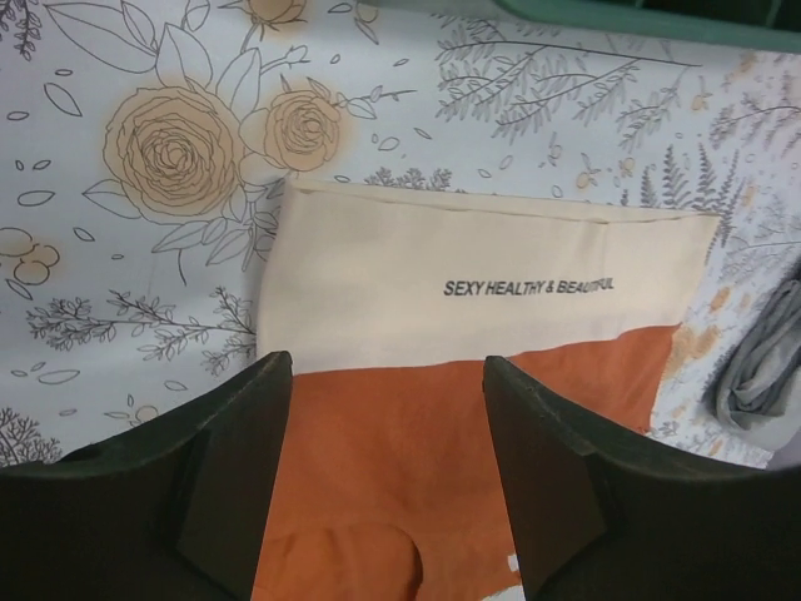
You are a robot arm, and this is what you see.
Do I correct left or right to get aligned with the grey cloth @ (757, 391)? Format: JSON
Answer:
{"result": "right"}
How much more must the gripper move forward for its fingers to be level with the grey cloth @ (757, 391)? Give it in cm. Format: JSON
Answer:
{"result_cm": 12.4}
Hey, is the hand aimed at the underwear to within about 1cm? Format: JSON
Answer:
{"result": false}
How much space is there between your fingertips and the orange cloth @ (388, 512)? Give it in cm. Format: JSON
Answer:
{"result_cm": 14.6}
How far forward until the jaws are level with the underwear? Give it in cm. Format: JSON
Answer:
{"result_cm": 5.8}
